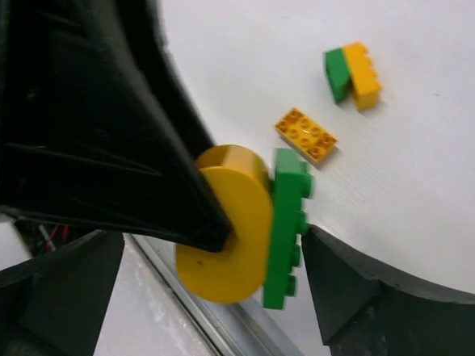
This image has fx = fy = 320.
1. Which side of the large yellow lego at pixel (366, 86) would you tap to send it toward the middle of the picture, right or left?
right
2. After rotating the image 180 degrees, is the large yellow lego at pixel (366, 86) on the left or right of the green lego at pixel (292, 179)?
left
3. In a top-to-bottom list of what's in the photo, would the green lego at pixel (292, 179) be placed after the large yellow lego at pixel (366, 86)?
yes
